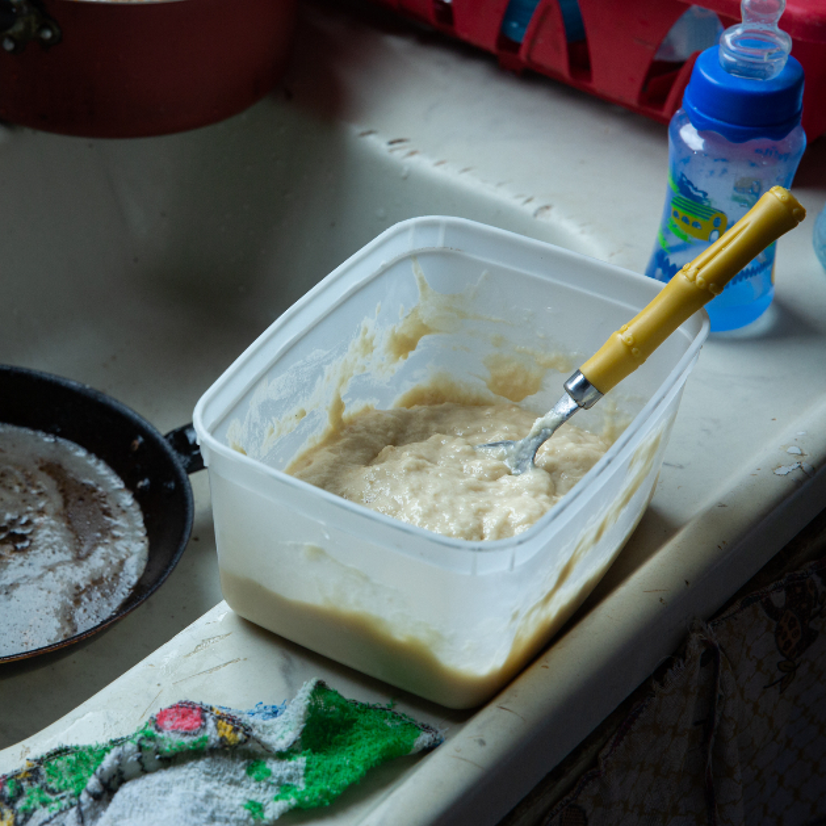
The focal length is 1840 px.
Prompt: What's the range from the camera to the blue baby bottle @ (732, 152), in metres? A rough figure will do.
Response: 0.79

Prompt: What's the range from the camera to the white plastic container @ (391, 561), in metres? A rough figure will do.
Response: 0.64

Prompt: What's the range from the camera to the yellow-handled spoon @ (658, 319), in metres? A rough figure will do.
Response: 0.68

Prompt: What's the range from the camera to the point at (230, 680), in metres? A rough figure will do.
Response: 0.68

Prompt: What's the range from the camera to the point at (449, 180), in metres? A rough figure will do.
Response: 0.93

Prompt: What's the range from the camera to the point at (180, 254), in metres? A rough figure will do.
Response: 1.06

